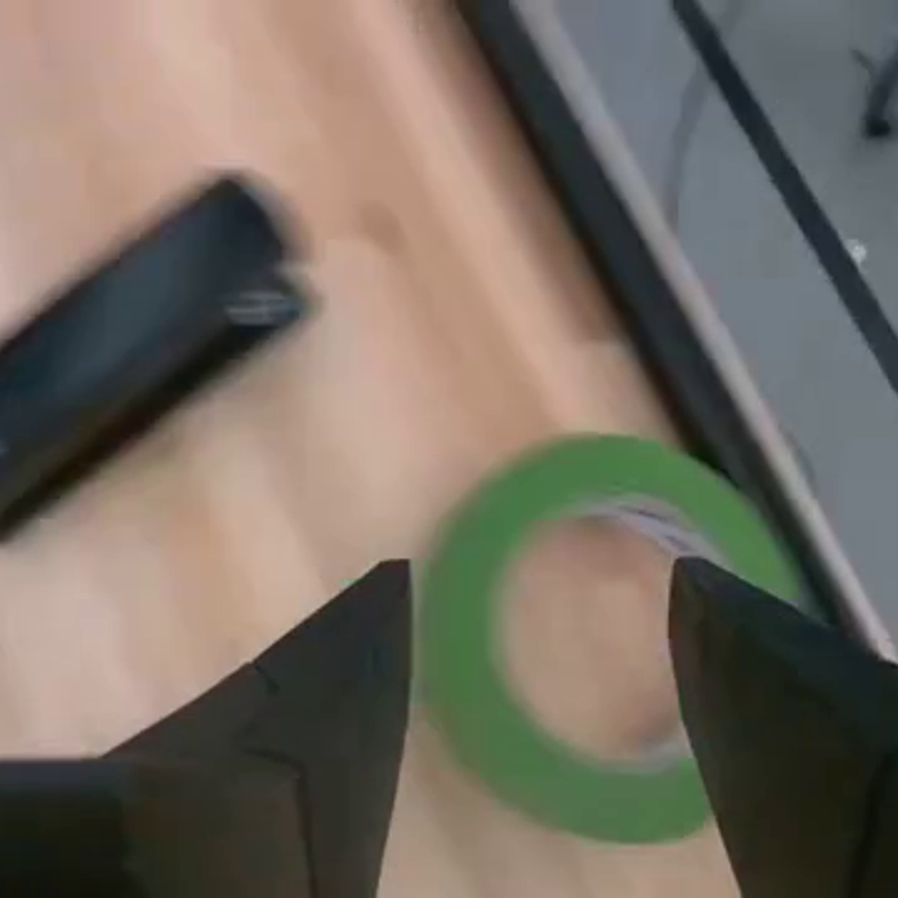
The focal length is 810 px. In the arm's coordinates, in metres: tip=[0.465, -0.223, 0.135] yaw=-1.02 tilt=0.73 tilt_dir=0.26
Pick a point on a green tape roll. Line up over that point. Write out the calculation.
Green tape roll: pixel (592, 634)
Spot straight below the gripper: (385, 667)
Error right in the picture ≈ 0.068 m
Error up in the picture ≈ 0.011 m
Picture right, in the arm's axes = (cos(yaw), sin(yaw)) = (cos(-1.02), sin(-1.02)) = (0.523, -0.852)
Picture up, in the arm's axes = (-sin(yaw), cos(yaw)) = (0.852, 0.523)
Move = error right × picture right + error up × picture up = 0.068 × (0.523, -0.852) + 0.011 × (0.852, 0.523) = (0.045, -0.052) m
Goal = tip + move = (0.465, -0.223) + (0.045, -0.052) = (0.510, -0.275) m
Distance to move = √(0.045² + (-0.052)²) = 0.069 m
Lined up already (within 0.02 m)? 0.069 ≥ 0.02, so no
